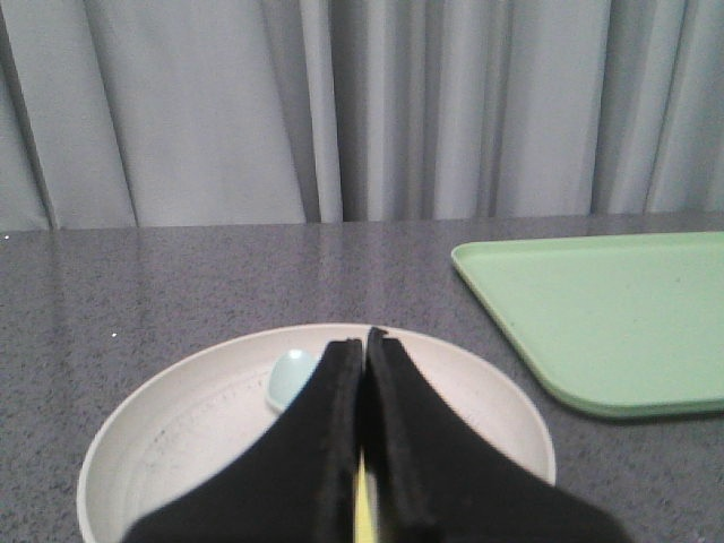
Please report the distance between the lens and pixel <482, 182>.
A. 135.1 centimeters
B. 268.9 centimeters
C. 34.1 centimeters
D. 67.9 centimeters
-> D. 67.9 centimeters
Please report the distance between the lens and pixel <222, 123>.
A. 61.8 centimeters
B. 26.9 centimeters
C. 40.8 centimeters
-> A. 61.8 centimeters
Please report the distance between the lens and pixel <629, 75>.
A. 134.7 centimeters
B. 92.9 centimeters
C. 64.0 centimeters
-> C. 64.0 centimeters
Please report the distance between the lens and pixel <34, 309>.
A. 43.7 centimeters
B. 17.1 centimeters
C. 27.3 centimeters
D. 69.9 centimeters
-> A. 43.7 centimeters
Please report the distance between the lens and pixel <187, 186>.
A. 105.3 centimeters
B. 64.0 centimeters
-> B. 64.0 centimeters
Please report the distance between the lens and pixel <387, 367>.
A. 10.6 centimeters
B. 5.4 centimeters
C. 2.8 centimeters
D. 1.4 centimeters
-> A. 10.6 centimeters
